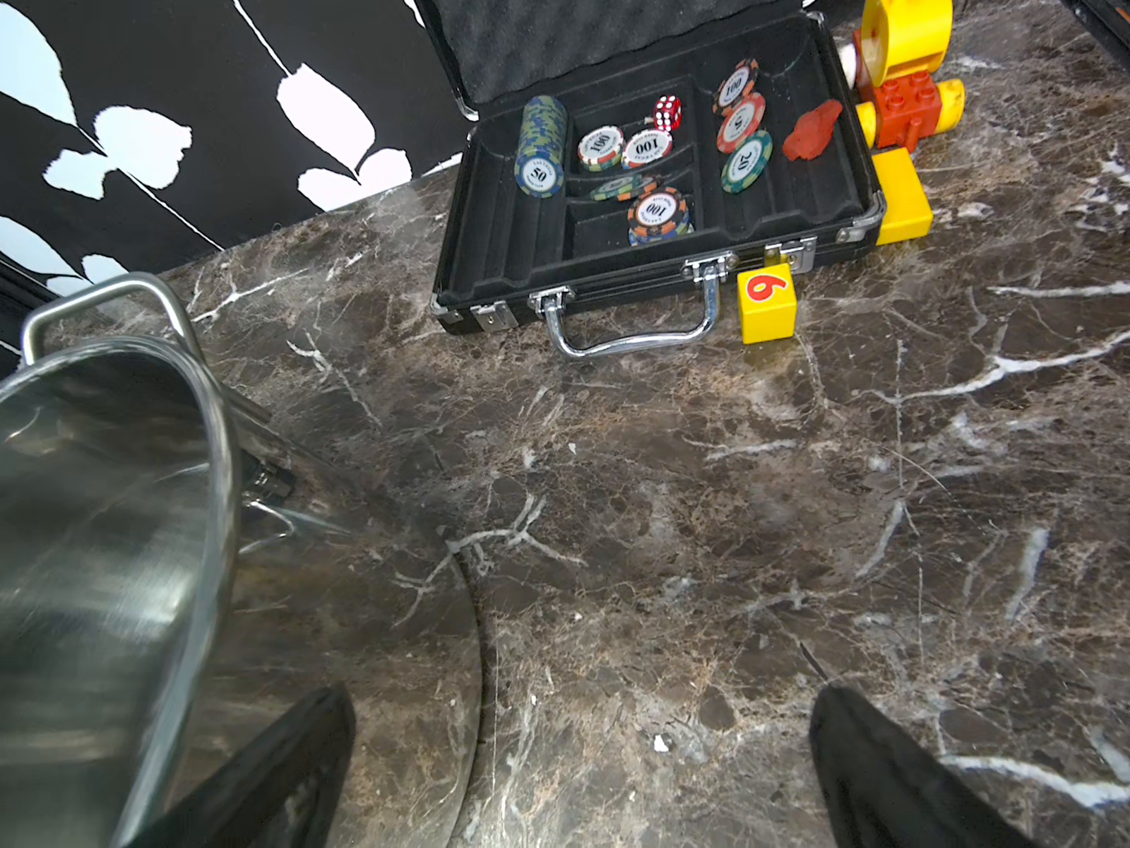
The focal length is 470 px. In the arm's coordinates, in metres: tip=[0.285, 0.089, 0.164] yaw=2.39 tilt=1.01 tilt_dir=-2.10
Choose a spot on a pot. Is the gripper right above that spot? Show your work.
Pot: at (51, 550)
Spot straight below the gripper: (685, 715)
Error right in the picture ~ -0.296 m
Error up in the picture ~ 0.065 m
Picture right, in the arm's axes = (cos(yaw), sin(yaw)) = (cos(2.39), sin(2.39)) = (-0.731, 0.683)
Picture up, in the arm's axes = (-sin(yaw), cos(yaw)) = (-0.683, -0.731)
Move = error right * picture right + error up * picture up = -0.296 * (-0.731, 0.683) + 0.065 * (-0.683, -0.731) = (0.172, -0.250) m
Target = tip + move = (0.285, 0.089) + (0.172, -0.250) = (0.457, -0.161) m
Length of the move = sqrt(0.172**2 + (-0.250)**2) = 0.303 m
Lined up (within 0.02 m)? 0.303 >= 0.02, so no
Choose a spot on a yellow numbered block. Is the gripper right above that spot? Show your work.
Yellow numbered block: at (768, 304)
Spot straight below the gripper: (685, 715)
Error right in the picture ~ 0.068 m
Error up in the picture ~ 0.180 m
Picture right, in the arm's axes = (cos(yaw), sin(yaw)) = (cos(2.39), sin(2.39)) = (-0.731, 0.683)
Picture up, in the arm's axes = (-sin(yaw), cos(yaw)) = (-0.683, -0.731)
Move = error right * picture right + error up * picture up = 0.068 * (-0.731, 0.683) + 0.180 * (-0.683, -0.731) = (-0.173, -0.085) m
Target = tip + move = (0.285, 0.089) + (-0.173, -0.085) = (0.112, 0.004) m
Length of the move = sqrt((-0.173)**2 + (-0.085)**2) = 0.193 m
Lined up (within 0.02 m)? 0.193 >= 0.02, so no
